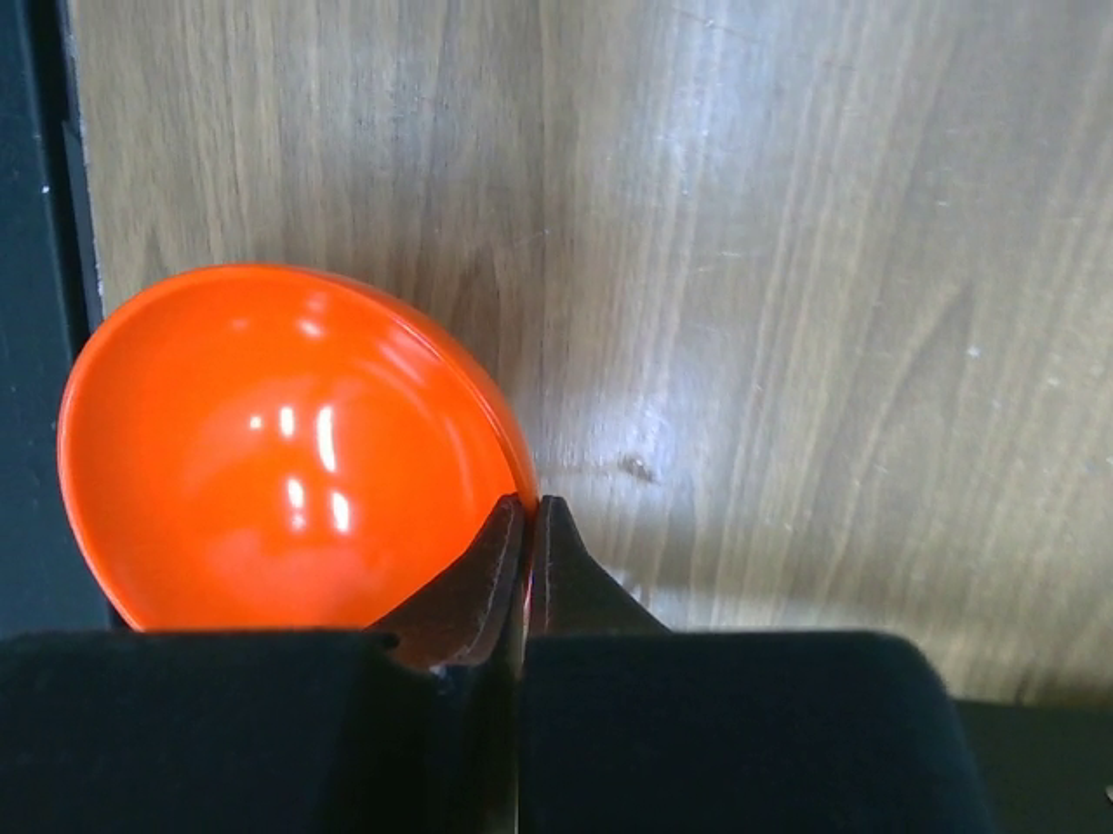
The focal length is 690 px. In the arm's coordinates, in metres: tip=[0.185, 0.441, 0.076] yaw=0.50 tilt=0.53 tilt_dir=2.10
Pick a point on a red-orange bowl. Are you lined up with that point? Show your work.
Red-orange bowl: at (284, 450)
Where the gripper would land: (543, 417)
Error right in the image: about -0.065 m
Error up in the image: about 0.004 m
Image right, in the arm's axes = (cos(yaw), sin(yaw)) = (cos(0.50), sin(0.50)) = (0.878, 0.479)
Image up, in the arm's axes = (-sin(yaw), cos(yaw)) = (-0.479, 0.878)
Move = error right * image right + error up * image up = -0.065 * (0.878, 0.479) + 0.004 * (-0.479, 0.878) = (-0.059, -0.028) m
New position = tip + move = (0.185, 0.441) + (-0.059, -0.028) = (0.126, 0.413) m
Length of the move = sqrt((-0.059)^2 + (-0.028)^2) = 0.065 m
Lined up (within 0.02 m)? 0.065 >= 0.02, so no
